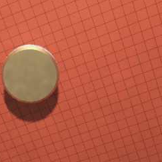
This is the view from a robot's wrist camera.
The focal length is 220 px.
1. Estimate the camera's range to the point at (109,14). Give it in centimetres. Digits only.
33.7
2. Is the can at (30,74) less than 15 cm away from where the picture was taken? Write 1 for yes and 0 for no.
0
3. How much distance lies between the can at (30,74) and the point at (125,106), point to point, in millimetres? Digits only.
168
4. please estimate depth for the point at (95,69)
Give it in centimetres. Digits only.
35.5
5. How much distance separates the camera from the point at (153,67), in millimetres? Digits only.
372
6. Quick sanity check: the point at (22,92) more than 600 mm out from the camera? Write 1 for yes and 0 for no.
0
